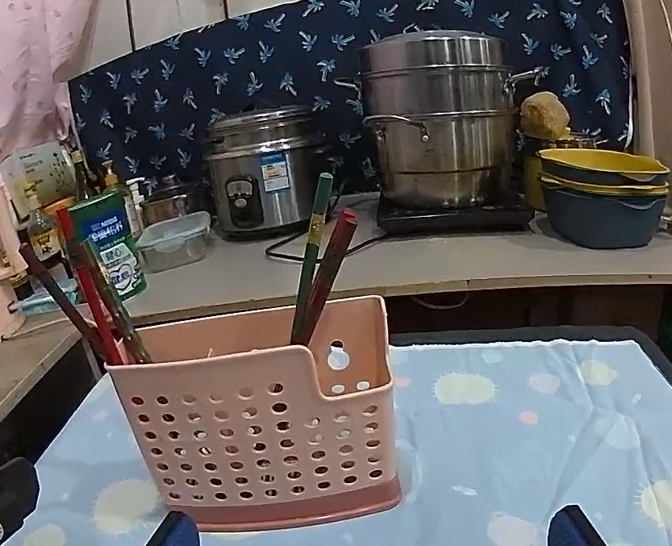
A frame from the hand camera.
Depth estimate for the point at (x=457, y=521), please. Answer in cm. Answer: Roughly 31.0 cm.
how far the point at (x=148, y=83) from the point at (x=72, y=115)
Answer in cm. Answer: Roughly 26.4 cm.
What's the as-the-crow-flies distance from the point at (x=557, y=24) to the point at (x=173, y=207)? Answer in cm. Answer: Roughly 101.3 cm.
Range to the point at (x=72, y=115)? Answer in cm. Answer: Roughly 125.6 cm.
